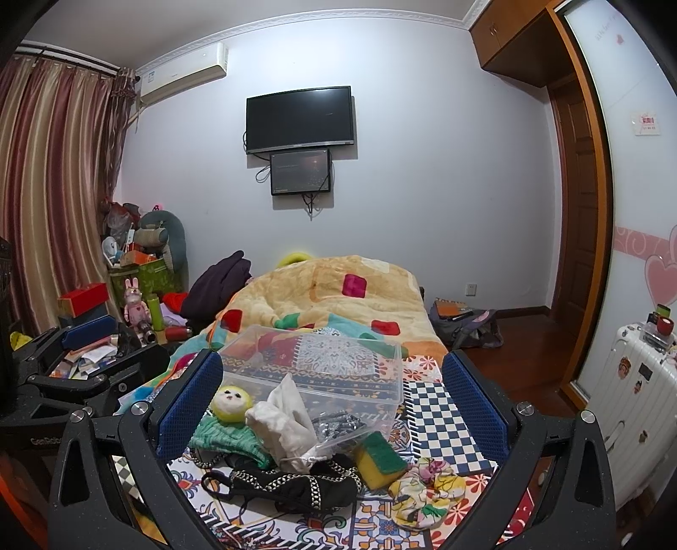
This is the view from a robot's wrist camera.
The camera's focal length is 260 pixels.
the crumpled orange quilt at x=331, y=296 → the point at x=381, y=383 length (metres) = 0.521
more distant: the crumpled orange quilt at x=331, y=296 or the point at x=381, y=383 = crumpled orange quilt at x=331, y=296
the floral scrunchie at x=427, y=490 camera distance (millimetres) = 185
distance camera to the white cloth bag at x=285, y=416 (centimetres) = 21.5
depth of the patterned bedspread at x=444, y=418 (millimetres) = 305
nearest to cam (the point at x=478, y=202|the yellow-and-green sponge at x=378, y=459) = yellow-and-green sponge at x=378, y=459
